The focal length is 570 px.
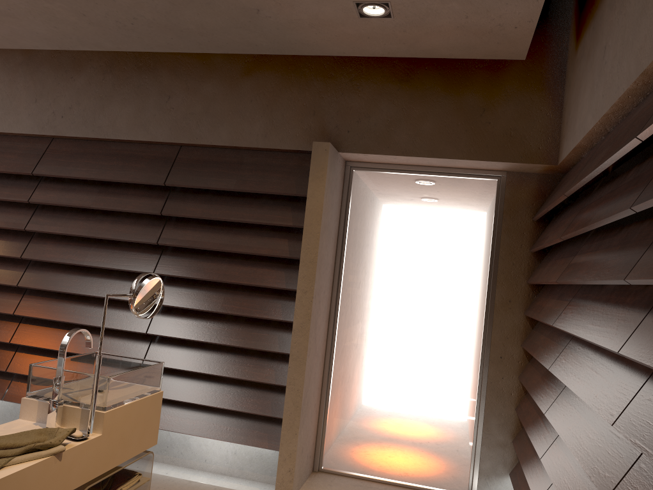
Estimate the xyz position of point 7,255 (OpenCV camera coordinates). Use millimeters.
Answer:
(-2147, 69, 3811)

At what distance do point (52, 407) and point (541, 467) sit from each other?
2.12 meters

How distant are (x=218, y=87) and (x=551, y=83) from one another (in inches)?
79.6

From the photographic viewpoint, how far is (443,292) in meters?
3.53

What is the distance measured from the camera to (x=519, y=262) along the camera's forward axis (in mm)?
3417

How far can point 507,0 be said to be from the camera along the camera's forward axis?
2.40 meters

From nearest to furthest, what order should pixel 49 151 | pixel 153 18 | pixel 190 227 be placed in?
1. pixel 153 18
2. pixel 190 227
3. pixel 49 151

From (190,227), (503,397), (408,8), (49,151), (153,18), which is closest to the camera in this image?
(408,8)

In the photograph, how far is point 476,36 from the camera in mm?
2788

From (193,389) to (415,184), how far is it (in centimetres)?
189

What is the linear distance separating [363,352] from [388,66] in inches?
70.0

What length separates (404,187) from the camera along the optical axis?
3.63 meters

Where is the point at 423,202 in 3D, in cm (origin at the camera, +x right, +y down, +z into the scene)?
(61, -27, 359)

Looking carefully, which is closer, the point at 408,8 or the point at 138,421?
the point at 138,421

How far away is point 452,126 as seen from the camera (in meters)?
3.31

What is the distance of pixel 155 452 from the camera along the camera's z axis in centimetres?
368

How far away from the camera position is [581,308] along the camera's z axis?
7.07ft

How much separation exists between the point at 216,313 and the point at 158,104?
4.69ft

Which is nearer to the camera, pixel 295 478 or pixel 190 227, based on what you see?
pixel 295 478

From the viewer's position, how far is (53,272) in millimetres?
3797

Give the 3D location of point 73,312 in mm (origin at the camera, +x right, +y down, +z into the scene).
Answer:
(-1660, 439, 3712)

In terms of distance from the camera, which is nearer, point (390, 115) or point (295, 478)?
point (295, 478)

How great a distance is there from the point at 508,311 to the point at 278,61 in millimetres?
2100
